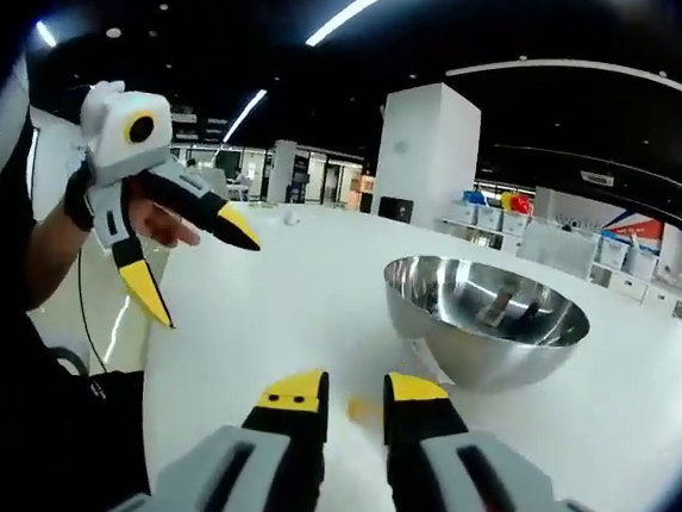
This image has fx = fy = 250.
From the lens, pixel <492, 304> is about 228 mm away.
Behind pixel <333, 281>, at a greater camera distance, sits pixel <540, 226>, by 640 mm.
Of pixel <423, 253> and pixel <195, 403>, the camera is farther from pixel <423, 253>.
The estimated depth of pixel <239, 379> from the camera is 177 mm.
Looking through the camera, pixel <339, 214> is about 1395 mm away.
